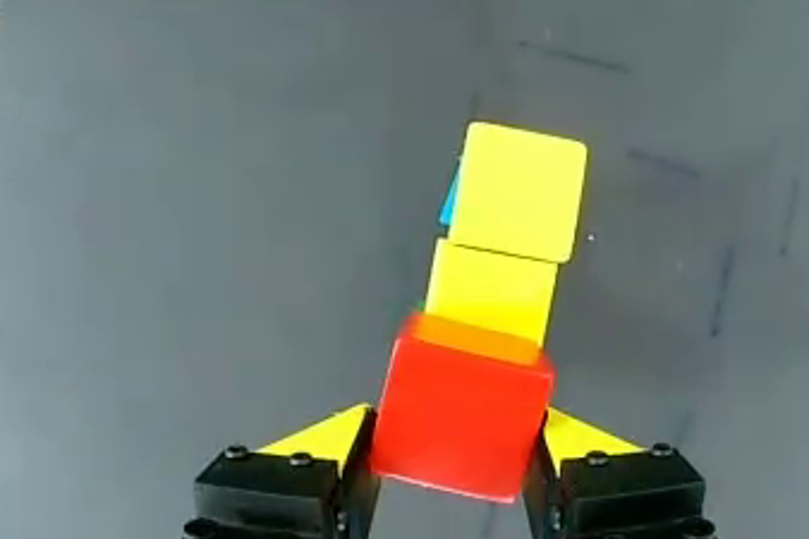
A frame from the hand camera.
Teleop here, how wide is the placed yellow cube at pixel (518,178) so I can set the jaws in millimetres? 30 millimeters
